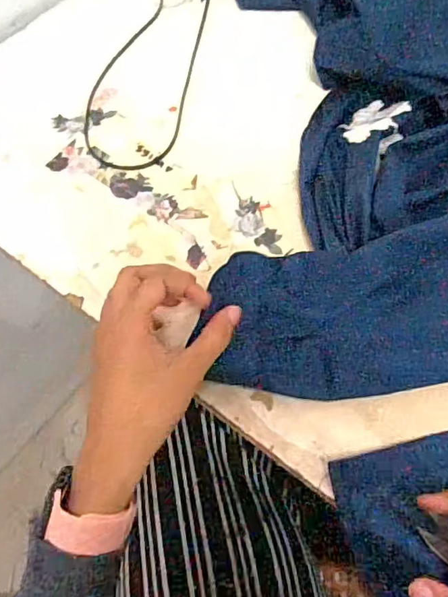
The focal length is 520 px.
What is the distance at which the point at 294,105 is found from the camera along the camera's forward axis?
1.643 ft

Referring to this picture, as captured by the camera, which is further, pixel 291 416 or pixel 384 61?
pixel 384 61

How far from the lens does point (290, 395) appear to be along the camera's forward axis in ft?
1.289

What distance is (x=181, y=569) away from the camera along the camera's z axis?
49.2cm

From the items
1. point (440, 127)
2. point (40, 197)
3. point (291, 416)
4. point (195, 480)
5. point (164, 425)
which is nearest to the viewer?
point (164, 425)

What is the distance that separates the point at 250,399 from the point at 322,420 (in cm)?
5.4

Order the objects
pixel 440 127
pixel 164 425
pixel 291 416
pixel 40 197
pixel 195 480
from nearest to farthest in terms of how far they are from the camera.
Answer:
pixel 164 425 < pixel 291 416 < pixel 440 127 < pixel 40 197 < pixel 195 480

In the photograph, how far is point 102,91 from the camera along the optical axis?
0.526 m

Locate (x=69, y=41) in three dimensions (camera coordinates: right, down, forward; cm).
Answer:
(-16.6, -28.0, 55.8)

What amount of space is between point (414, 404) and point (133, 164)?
1.064ft

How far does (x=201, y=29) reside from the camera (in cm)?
55.9

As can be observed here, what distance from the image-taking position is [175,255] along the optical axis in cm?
44.8

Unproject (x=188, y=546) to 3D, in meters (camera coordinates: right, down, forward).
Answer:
(-0.031, 0.226, 0.501)

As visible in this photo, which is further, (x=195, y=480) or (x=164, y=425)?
(x=195, y=480)

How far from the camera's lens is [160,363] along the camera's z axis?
346 millimetres

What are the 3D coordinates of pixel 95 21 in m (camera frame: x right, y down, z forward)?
(-0.143, -0.310, 0.571)

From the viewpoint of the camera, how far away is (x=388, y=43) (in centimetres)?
47.4

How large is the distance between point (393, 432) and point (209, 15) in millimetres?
480

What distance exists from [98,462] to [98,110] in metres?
0.347

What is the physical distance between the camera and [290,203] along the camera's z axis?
0.459 m

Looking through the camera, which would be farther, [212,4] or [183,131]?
[212,4]

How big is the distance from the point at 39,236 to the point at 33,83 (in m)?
0.183

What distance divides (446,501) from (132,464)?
0.628ft
